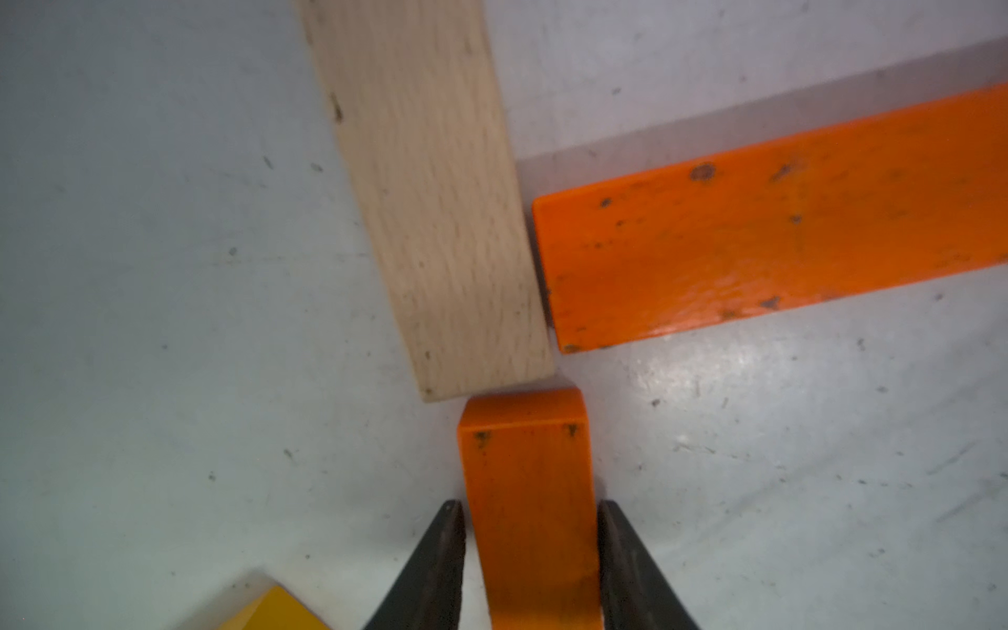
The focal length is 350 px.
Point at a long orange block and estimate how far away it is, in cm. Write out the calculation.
Position in the image: (774, 228)
Edge pixels: (765, 142), (802, 306)
Size in pixels = √((802 - 765)² + (306 - 142)²) = 168 px
Real size ≈ 2.9 cm
Distance = focal length · real size / size in pixels = 350 · 2.9 / 168 = 6.0 cm
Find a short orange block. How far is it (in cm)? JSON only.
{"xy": [526, 453], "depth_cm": 7.6}
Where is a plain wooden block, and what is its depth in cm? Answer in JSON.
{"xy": [437, 208], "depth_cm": 6.2}
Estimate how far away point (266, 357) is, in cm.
8.5
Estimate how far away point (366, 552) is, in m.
0.10
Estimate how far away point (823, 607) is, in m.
0.10
